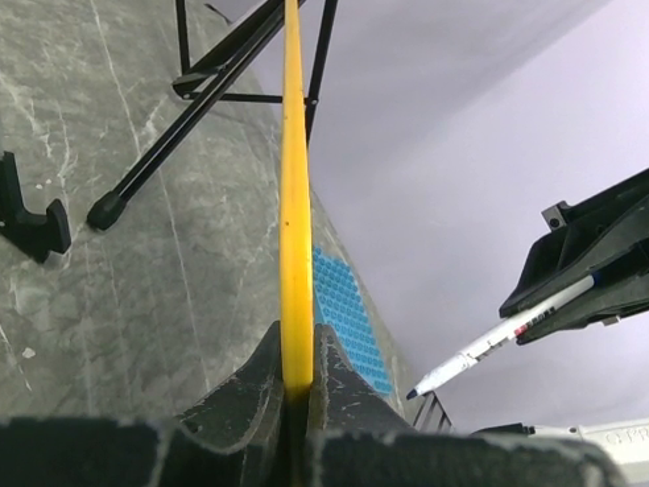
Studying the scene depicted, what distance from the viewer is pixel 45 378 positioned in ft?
0.91

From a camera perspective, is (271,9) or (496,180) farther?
(496,180)

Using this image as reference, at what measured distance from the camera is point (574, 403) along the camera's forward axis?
0.78 m

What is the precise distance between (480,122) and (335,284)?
1.131 ft

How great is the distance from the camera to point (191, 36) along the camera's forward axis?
71.6 cm

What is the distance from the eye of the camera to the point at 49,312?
0.987 feet

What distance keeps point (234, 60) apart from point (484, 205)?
49.1cm

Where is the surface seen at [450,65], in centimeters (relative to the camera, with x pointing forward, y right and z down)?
(79.2, 19.1, -26.8)

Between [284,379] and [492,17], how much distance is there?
0.80 meters

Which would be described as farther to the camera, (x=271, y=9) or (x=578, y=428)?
(x=578, y=428)

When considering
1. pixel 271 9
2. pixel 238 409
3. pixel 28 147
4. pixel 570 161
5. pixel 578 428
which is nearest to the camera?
pixel 238 409

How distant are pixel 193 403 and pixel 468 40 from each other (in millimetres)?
666

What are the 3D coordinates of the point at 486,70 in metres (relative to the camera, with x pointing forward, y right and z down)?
(0.776, 0.240, -0.256)

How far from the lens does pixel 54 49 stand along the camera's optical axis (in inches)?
17.10

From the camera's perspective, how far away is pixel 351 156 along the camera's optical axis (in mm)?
852

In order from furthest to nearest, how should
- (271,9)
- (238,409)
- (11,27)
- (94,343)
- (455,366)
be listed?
(271,9), (11,27), (94,343), (455,366), (238,409)

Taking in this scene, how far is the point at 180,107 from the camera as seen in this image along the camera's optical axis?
579 millimetres

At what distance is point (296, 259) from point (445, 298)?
29.63 inches

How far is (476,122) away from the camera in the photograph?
0.79 metres

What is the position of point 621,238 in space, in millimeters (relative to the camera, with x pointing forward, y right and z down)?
(256, 149, -3)

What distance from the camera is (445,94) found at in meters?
0.80

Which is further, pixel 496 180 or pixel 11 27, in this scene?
pixel 496 180

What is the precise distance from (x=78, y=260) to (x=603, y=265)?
0.31 m
